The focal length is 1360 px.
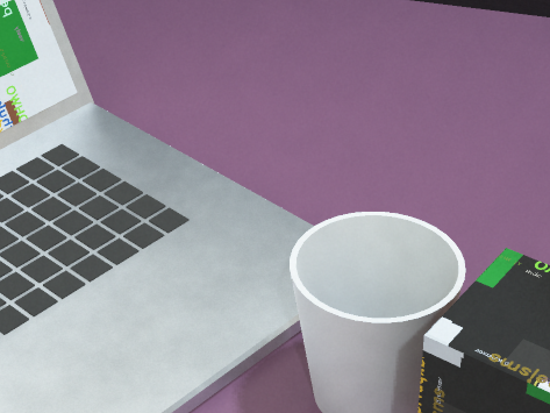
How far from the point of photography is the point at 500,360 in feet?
1.676

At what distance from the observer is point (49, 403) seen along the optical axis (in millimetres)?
646

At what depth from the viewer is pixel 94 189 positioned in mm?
784

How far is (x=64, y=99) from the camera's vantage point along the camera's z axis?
847 mm

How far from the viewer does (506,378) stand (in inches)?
20.00

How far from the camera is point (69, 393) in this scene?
2.135 feet

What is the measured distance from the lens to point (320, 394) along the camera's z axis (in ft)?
2.121

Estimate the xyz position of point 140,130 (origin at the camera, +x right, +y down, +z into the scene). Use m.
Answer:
(-0.083, -0.046, 0.833)

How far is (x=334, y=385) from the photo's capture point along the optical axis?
0.629m

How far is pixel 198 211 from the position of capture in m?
0.767

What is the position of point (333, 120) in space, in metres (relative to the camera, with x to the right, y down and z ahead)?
(0.037, -0.055, 0.862)
